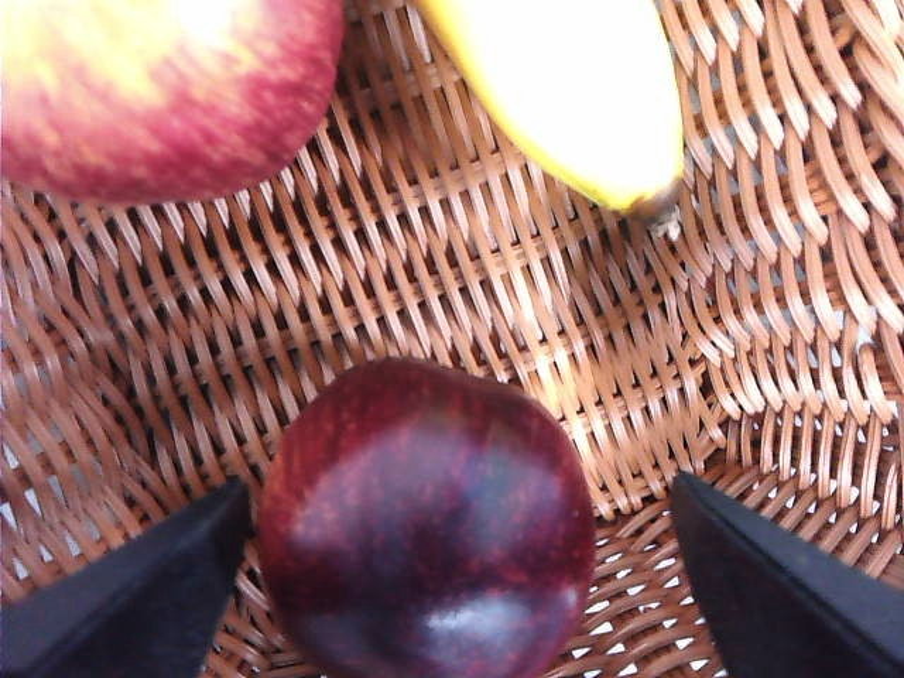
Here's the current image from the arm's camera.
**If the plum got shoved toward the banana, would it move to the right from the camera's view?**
Yes.

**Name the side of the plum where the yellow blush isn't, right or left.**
Right.

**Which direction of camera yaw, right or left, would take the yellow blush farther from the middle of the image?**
Right.

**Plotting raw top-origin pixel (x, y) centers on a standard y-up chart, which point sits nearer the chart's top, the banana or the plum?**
The plum.

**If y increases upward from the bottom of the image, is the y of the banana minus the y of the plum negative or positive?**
Positive.

